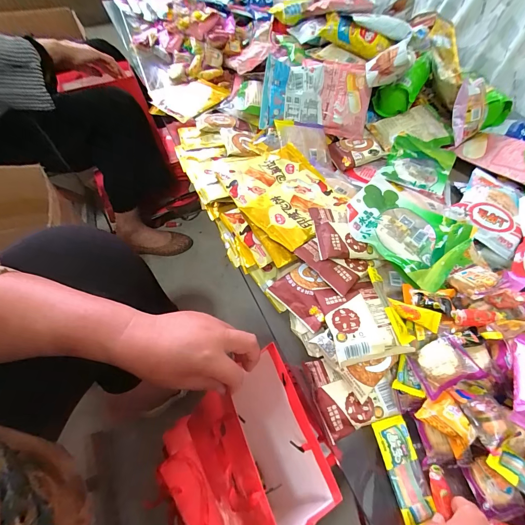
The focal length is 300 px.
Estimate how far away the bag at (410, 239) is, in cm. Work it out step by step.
Edge pixels: (350, 200), (460, 265)
Physical span ~ 17.9 cm
Span in pixels = sqrt((460 - 350)**2 + (265 - 200)**2) = 128 px
Distance = focal length * physical span / span in pixels = 300 * 17.9 / 128 = 42.0 cm
